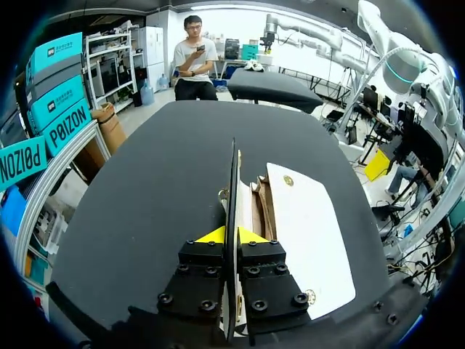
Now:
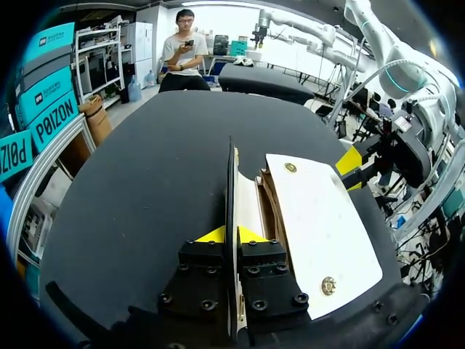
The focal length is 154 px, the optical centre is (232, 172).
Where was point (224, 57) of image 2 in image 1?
[236, 61]
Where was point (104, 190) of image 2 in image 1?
[117, 197]
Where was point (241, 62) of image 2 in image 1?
[251, 67]
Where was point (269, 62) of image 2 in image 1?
[281, 65]
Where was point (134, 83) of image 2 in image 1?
[146, 86]
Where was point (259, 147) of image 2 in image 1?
[260, 161]
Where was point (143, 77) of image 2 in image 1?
[156, 81]
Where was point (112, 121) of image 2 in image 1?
[125, 124]
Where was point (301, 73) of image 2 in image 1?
[312, 76]
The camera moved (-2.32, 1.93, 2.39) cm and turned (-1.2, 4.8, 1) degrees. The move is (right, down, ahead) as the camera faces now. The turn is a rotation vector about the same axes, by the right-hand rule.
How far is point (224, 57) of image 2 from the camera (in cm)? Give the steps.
Match in image 1: (236, 61)
Lens distortion: too large to triangulate
Depth by eye ≈ 340.2 cm
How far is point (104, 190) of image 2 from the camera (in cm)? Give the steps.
Match in image 1: (117, 197)
Lens distortion: too large to triangulate
Depth by eye ≈ 20.0 cm
